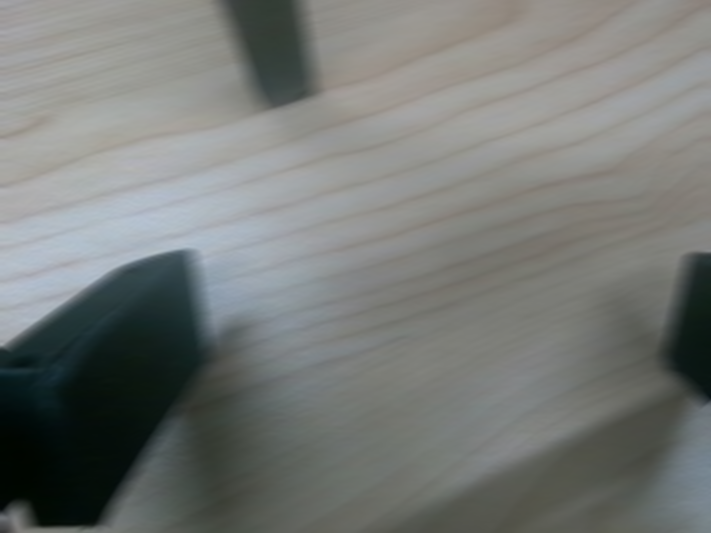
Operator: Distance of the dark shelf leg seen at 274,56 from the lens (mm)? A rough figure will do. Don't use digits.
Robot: one hundred twenty-five millimetres
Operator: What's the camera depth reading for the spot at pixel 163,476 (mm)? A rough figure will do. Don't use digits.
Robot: one hundred two millimetres
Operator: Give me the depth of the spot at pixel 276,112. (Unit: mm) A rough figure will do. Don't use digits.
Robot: one hundred forty-one millimetres
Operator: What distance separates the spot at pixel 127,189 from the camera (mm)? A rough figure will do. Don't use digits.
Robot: one hundred thirty-three millimetres
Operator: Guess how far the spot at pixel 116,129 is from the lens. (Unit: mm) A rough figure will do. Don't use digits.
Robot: one hundred forty-two millimetres
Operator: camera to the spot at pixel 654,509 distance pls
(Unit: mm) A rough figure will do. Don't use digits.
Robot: ninety-one millimetres
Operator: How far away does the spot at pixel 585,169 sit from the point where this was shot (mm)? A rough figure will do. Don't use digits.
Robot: one hundred twenty-five millimetres
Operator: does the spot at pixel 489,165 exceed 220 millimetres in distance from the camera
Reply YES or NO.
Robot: NO
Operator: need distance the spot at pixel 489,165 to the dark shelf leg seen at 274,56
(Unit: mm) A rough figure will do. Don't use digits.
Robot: sixty-three millimetres
